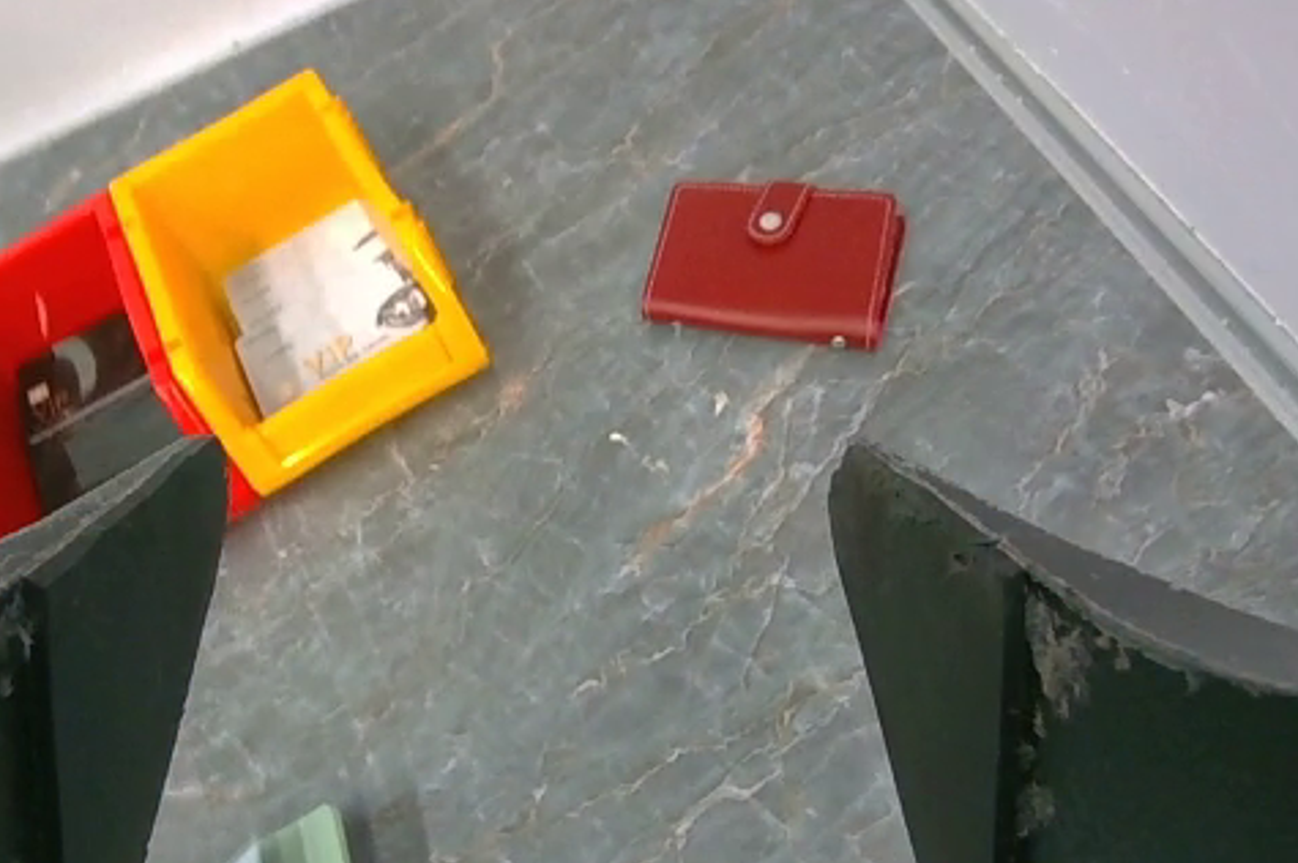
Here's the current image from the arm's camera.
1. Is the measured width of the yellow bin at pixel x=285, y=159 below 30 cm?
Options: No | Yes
Yes
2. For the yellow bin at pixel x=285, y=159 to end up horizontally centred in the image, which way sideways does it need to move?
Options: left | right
right
